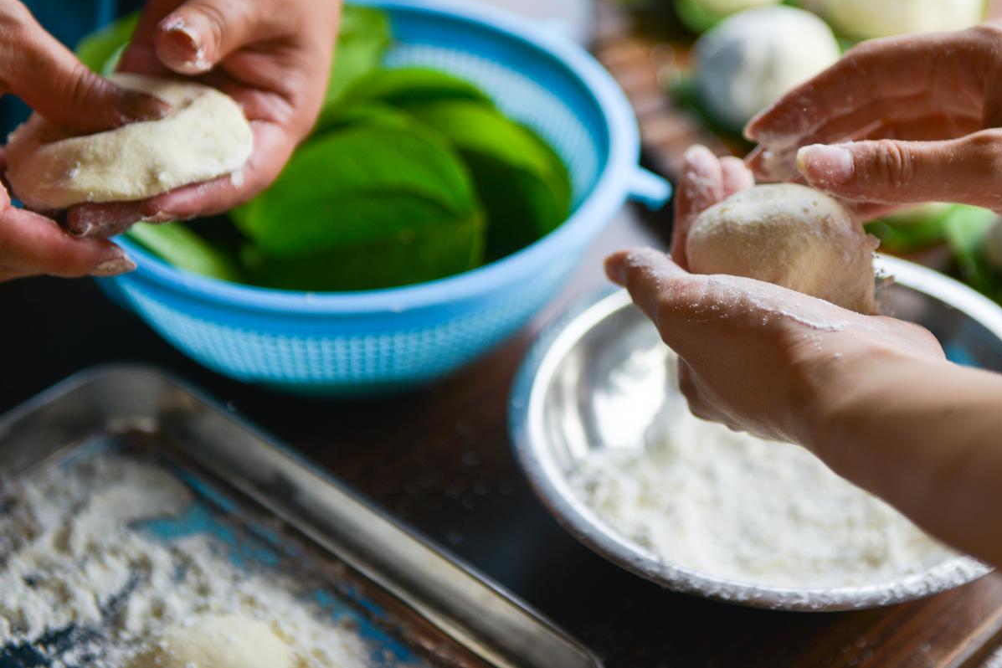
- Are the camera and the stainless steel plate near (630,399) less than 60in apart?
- yes
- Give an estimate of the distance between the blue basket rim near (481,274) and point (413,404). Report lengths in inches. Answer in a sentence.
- In the real scene, the blue basket rim near (481,274) and point (413,404) are separated by 4.0in, point to point.
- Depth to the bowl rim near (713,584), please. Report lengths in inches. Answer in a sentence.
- From the viewpoint of this photo, the bowl rim near (713,584) is 25.3in away.
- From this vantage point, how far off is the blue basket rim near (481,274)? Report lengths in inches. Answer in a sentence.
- As far as I can tell, the blue basket rim near (481,274) is 28.9in from the camera.
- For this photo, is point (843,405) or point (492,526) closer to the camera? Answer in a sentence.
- In this photo, of point (843,405) and point (492,526), the one closer to the camera is point (843,405).
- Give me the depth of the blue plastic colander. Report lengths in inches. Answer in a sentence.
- The camera sees the blue plastic colander at a depth of 28.5in.
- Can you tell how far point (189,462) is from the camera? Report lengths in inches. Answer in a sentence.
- Relative to the camera, point (189,462) sits at a depth of 30.0in.
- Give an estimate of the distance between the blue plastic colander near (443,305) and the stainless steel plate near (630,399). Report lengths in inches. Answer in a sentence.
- A string stretched from the blue plastic colander near (443,305) to the stainless steel plate near (630,399) would measure 4.1in.
